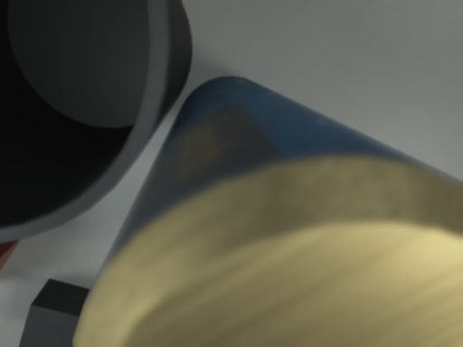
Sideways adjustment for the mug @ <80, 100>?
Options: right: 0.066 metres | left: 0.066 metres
left: 0.066 metres
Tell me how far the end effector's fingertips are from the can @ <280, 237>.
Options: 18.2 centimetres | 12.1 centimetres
12.1 centimetres
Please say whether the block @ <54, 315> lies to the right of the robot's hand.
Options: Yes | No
No
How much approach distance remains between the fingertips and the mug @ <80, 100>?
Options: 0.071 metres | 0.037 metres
0.037 metres
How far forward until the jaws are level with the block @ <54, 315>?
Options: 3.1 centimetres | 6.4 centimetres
3.1 centimetres
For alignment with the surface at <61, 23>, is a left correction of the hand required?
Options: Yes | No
Yes
